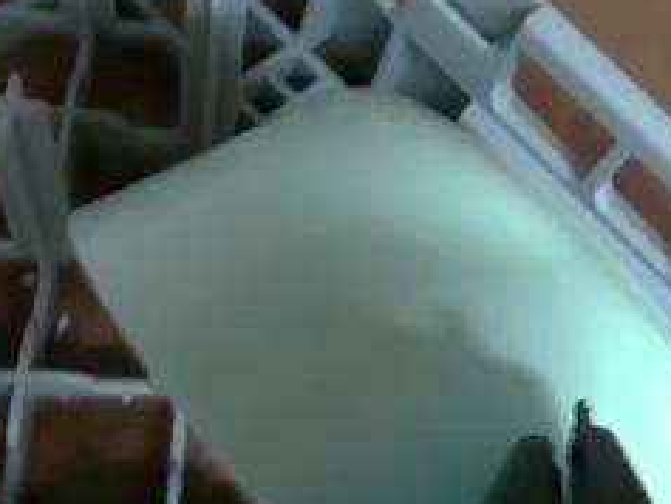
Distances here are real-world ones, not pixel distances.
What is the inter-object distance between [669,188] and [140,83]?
167 millimetres

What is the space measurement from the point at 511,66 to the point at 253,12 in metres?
0.100

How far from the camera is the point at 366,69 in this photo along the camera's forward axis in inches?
11.71

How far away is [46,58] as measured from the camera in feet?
0.975

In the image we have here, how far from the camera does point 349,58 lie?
29.9 cm

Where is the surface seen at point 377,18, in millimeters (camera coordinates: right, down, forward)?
(13, -70, 277)

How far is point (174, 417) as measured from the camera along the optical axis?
264 millimetres

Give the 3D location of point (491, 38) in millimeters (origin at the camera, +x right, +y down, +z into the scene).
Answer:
(42, -57, 242)

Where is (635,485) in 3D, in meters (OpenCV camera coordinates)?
(0.026, 0.020, 0.077)

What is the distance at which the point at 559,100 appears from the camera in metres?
0.240

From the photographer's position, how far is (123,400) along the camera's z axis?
10.47 inches

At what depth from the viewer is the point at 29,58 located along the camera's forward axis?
0.974ft

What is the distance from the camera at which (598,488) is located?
78 mm

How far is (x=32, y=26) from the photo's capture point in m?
0.297
